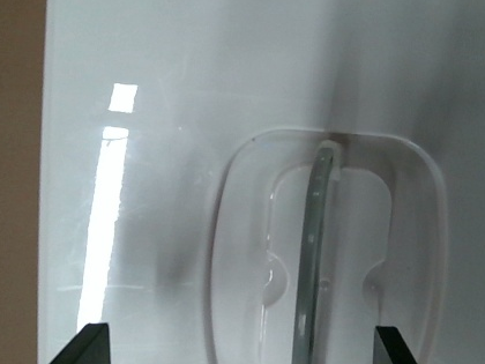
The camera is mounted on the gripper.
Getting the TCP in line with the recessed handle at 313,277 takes 2.9 centimeters right and 1.0 centimeters up.
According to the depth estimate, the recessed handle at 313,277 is 19.8 centimeters from the camera.
